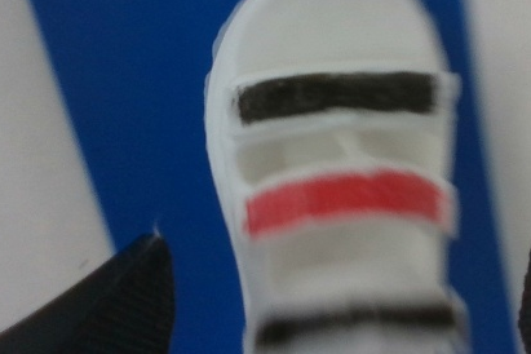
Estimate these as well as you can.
**Question:** gripper axis vs the shoe at (339, 199): inside 28 millimeters?
a) No b) Yes
**Answer:** b) Yes

